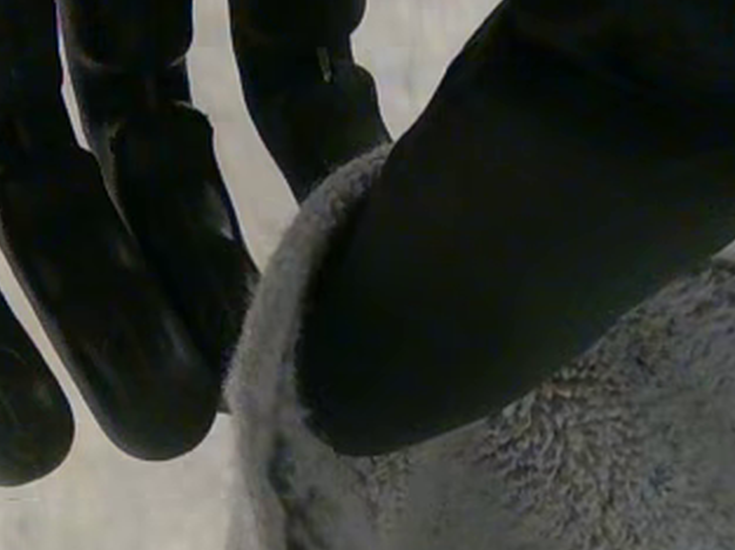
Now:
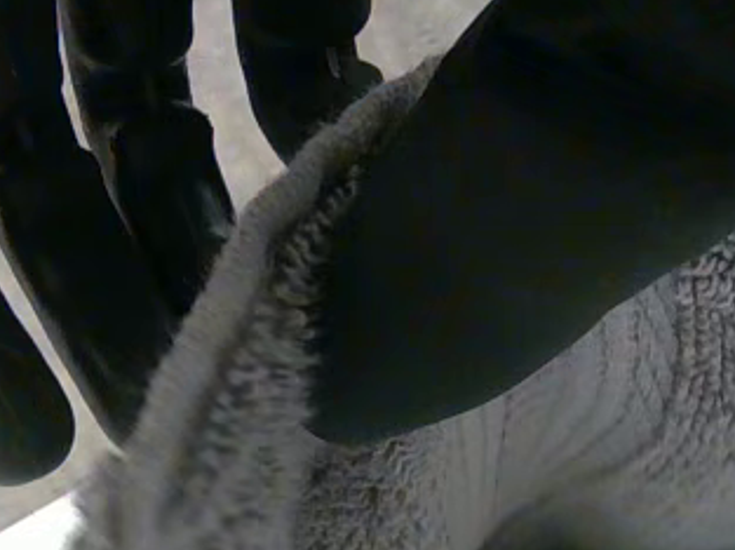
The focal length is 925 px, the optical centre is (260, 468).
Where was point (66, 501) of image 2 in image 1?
out of view
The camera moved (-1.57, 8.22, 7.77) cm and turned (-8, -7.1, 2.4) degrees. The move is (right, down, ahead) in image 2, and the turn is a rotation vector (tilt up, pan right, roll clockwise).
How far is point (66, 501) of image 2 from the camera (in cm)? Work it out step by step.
In image 1: out of view, so can't triangulate
Depth by eye ~ 62.7 cm
